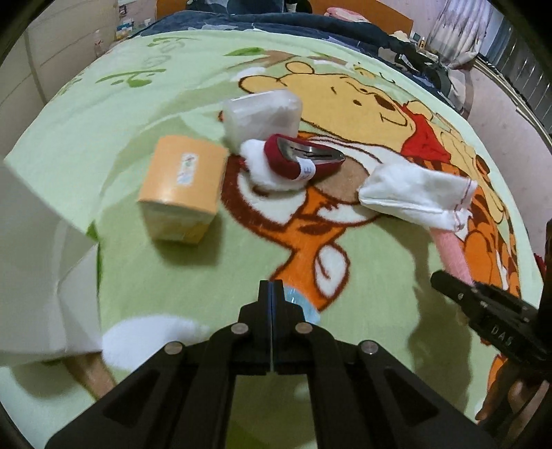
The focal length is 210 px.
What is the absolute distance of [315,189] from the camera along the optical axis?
0.213 meters

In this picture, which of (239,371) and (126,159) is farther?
(126,159)

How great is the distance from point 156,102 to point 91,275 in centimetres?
25.8

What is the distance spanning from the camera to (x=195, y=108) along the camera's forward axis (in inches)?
9.69

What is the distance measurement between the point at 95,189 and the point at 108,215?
4.3cm

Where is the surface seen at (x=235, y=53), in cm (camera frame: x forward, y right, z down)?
(35.8, -8.1, -40.8)

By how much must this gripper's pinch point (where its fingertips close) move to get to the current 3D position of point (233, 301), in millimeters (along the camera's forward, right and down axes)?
(24, -28, 19)

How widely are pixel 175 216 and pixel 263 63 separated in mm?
409

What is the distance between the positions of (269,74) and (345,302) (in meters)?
0.388

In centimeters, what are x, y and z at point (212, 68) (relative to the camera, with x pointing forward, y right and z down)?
(31.1, -11.3, -31.6)

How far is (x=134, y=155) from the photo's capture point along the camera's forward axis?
19.4 cm

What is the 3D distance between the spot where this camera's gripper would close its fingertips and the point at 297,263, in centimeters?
5.0

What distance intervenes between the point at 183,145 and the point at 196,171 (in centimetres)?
1.9

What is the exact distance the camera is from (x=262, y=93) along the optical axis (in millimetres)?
191

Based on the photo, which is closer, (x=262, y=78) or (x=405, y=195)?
(x=405, y=195)

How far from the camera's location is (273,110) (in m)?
0.191

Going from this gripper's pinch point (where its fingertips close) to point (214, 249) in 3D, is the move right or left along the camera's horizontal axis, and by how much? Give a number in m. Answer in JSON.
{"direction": "left", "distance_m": 0.046}

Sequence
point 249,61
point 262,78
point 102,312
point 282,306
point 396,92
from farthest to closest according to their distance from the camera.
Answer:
point 396,92, point 249,61, point 262,78, point 102,312, point 282,306

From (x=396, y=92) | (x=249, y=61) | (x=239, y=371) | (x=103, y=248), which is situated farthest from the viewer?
(x=396, y=92)

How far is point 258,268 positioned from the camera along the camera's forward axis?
0.169 m

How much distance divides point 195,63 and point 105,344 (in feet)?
1.592

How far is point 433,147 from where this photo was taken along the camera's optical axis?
0.310 meters

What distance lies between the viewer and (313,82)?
1.068ft

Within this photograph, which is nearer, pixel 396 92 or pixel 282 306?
pixel 282 306

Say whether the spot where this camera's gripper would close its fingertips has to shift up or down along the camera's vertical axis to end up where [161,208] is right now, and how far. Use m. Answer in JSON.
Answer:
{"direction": "up", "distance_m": 0.047}

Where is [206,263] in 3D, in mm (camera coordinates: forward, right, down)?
(165, -52, 26)

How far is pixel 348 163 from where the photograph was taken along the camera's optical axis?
23.7 centimetres
